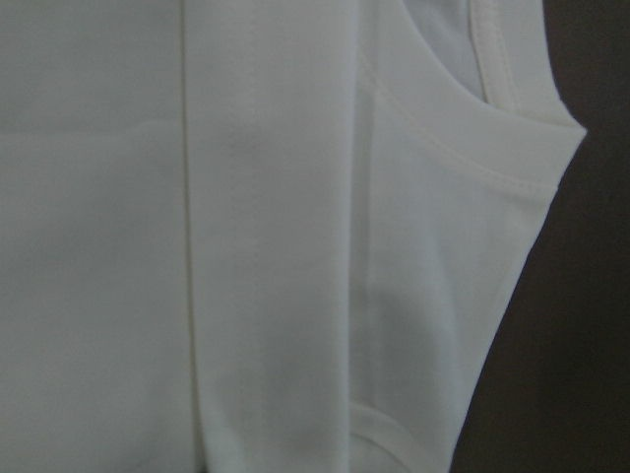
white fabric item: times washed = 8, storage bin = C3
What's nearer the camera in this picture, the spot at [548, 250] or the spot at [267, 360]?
the spot at [267, 360]
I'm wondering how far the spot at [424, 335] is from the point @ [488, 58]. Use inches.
3.8 inches
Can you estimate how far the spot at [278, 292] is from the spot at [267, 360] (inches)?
0.9 inches
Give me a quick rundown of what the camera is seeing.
A close-up of white fabric with folded layers and stitched seams, which looks like a garment. It fills most of the view, with a dark brown surface showing along the right side. The image is dim and a bit soft.
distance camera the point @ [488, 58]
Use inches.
6.1 inches
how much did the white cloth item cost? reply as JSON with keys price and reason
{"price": null, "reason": "can't tell the price from the photo"}
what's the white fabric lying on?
a dark brown surface
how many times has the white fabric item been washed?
8 times
